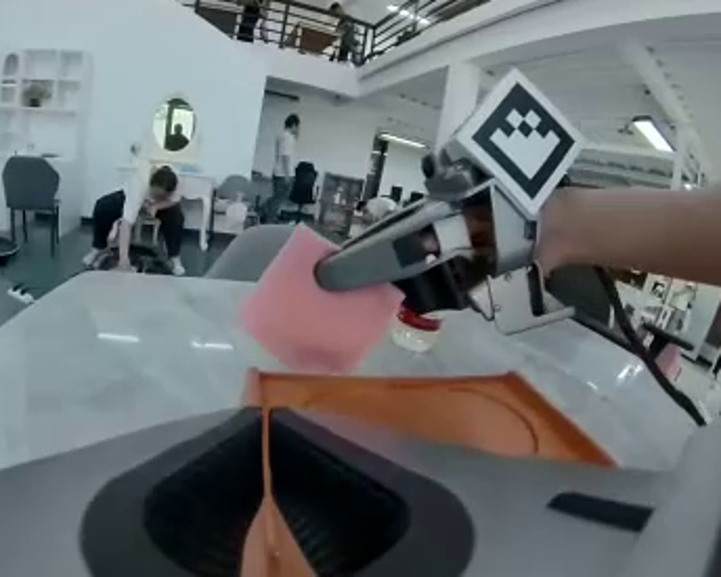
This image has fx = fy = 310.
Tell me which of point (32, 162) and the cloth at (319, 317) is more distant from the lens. point (32, 162)
